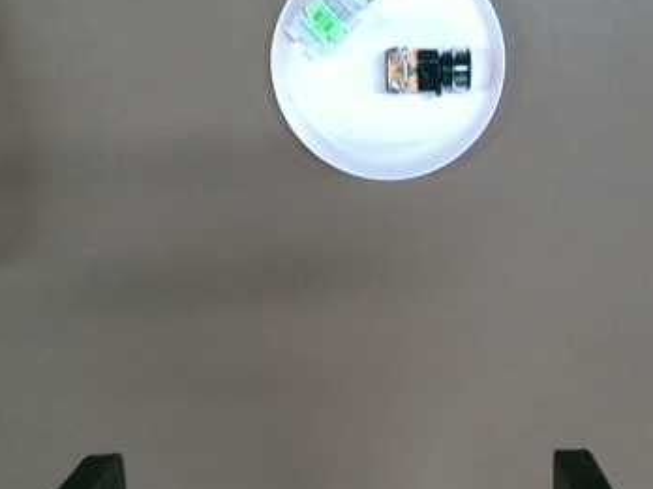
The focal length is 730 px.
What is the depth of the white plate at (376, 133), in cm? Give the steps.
Real span ≈ 18.4 cm
Opposite edges: (271, 60), (503, 60)
Span in pixels = 503 - 271 = 232 px
Distance from the camera = focal length · real span / span in pixels = 730 · 18.4 / 232 = 57.9 cm
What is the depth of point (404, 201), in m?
0.610
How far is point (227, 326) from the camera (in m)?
0.636
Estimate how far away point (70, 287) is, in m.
0.631
